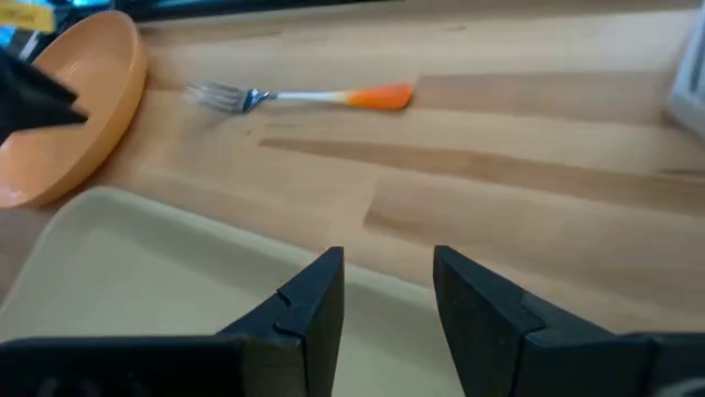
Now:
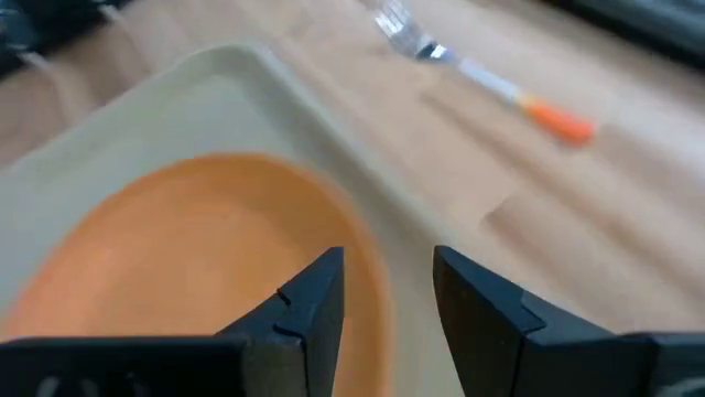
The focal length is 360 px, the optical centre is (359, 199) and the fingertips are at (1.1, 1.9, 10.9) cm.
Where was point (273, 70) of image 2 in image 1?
[124, 201]
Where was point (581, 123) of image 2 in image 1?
[400, 87]
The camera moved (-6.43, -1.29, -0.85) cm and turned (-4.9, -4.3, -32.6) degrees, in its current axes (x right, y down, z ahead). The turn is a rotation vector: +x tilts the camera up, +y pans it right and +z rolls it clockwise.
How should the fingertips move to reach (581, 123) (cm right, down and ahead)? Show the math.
In image 1: (400, 87)
Lens distortion: small
With the camera's turn undone = (400, 87) rotated by (4.9, 4.3, 32.6) degrees = (493, 101)
Disparity in x = 493 - 581 = -88 px
Pixels from centre = 493 - 359 = 134 px
Depth = (focal length * move right - pixels from centre * move ahead) / disparity = (360 * (-6.43) - 134 * (-0.85)) / (-88) = (-2314.8 - (-113.9)) / (-88) = -2200.9 / (-88) = 25.0 cm
Right of the camera ~ 15.6 cm
Down from the camera ~ -5.3 cm
From the fingertips = (right, down, depth) - fingertips = (15.6, -5.3, 25.0) - (1.1, 1.9, 10.9) = (14.5, -7.2, 14.1) cm
Between the fingers? no
